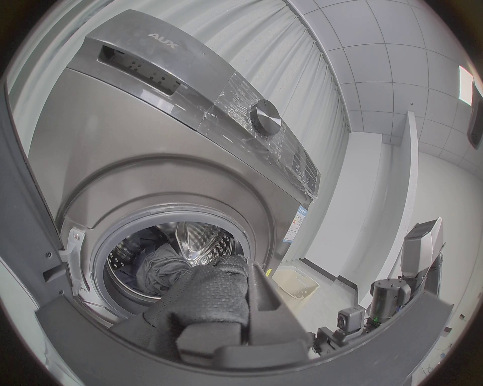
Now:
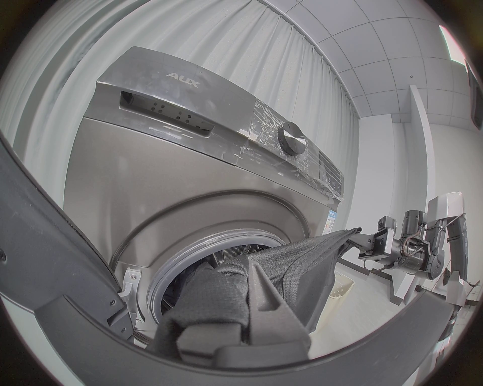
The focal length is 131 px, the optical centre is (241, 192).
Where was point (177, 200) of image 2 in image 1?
[126, 157]
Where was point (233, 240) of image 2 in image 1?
[183, 214]
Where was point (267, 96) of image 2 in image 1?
[262, 87]
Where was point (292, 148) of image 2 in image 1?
[264, 127]
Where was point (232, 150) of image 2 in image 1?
[194, 114]
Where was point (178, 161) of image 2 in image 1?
[135, 115]
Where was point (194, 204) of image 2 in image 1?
[145, 165]
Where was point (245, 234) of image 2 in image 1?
[199, 210]
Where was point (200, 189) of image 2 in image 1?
[152, 149]
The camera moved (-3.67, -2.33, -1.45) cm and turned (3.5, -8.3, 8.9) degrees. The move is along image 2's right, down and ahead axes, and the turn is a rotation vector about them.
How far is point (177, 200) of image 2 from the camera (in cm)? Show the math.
In image 1: (126, 157)
Lens distortion: too large to triangulate
Depth ≈ 14.9 cm
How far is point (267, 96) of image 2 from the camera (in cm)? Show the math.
In image 1: (262, 87)
Lens distortion: too large to triangulate
Depth ≈ 82.7 cm
